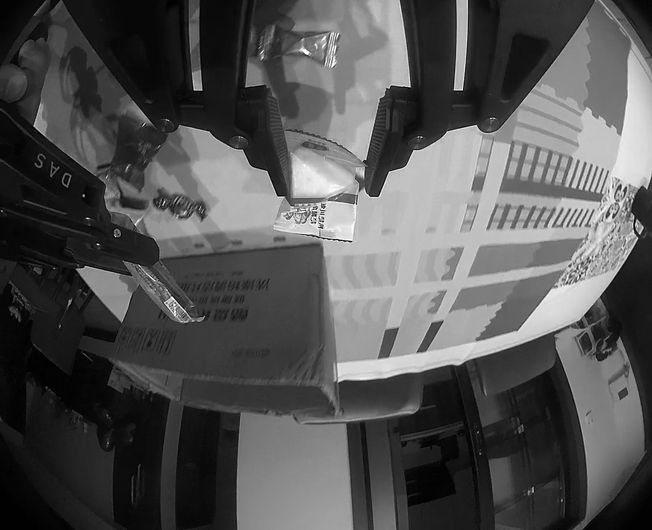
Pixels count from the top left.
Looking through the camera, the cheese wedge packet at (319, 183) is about 115 mm away.
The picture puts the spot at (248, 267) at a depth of 250 mm.
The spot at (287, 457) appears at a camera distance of 966 mm.
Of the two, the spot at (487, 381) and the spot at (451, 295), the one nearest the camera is the spot at (451, 295).
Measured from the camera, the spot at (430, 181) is 226 mm away.
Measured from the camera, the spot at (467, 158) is 207 mm away.
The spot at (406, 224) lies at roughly 260 mm from the camera.
